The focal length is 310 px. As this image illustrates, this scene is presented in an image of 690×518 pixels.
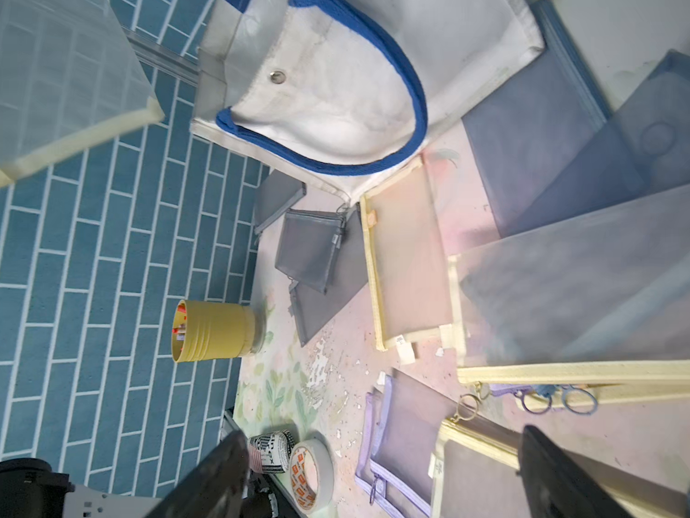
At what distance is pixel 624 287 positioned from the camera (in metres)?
0.22

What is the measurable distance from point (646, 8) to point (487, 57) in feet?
0.41

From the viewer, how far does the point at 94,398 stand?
2.217 ft

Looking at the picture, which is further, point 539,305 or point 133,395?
point 133,395

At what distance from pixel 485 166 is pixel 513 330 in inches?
6.51

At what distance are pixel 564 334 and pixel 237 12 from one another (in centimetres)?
48.6

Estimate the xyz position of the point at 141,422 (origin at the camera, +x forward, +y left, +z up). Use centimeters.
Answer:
(72.5, 44.3, -33.5)

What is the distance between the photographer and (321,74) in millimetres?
264

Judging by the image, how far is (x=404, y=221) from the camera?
41.8cm

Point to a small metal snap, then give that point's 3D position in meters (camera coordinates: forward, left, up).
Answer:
(278,77), at (0.261, 0.052, 0.138)

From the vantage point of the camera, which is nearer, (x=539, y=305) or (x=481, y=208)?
(x=539, y=305)

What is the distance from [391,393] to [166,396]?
1.977ft

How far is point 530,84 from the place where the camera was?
0.990 ft

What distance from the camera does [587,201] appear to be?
0.821ft

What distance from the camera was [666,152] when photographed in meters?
0.21

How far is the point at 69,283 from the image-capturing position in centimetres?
64.4

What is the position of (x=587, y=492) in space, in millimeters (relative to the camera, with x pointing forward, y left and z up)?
(62, -53, -48)

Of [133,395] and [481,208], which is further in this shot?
[133,395]
